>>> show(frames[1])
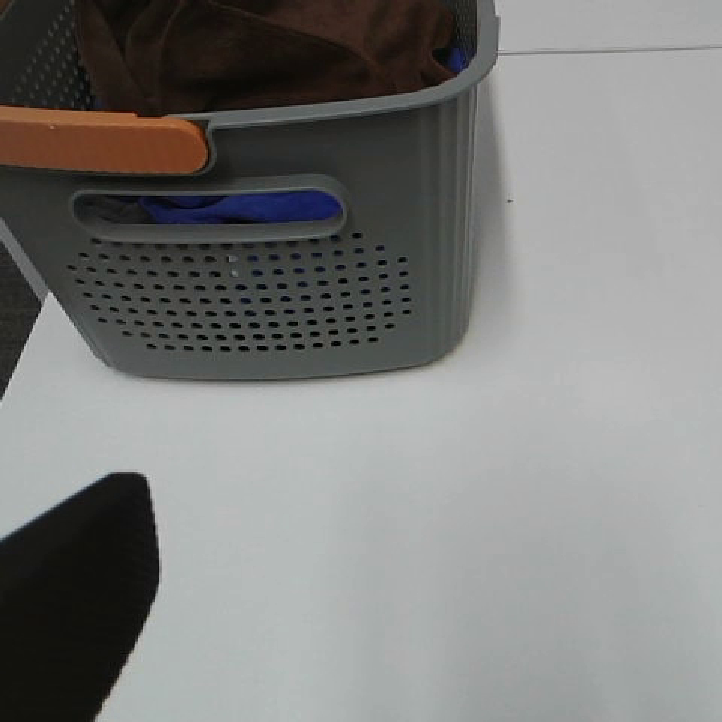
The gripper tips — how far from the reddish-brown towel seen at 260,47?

407 mm

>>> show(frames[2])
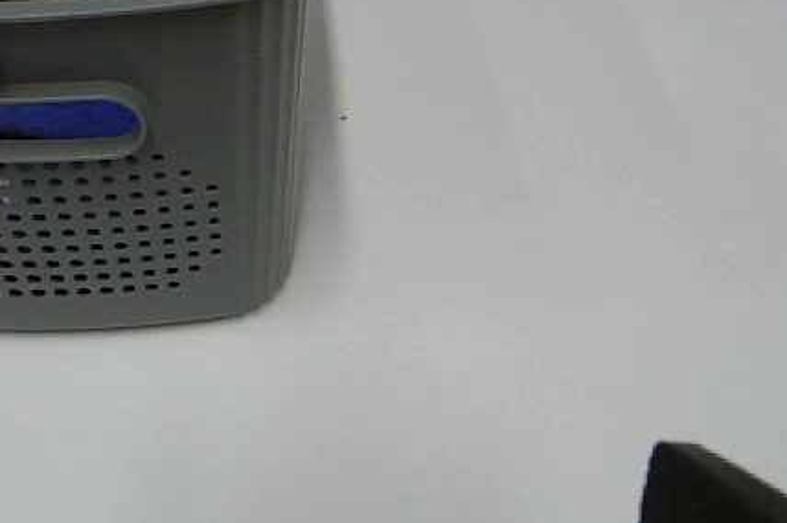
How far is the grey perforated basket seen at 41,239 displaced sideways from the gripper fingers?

96 mm to the left

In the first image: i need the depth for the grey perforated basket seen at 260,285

381 mm

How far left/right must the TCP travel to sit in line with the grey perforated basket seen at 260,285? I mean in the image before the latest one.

95 mm to the left

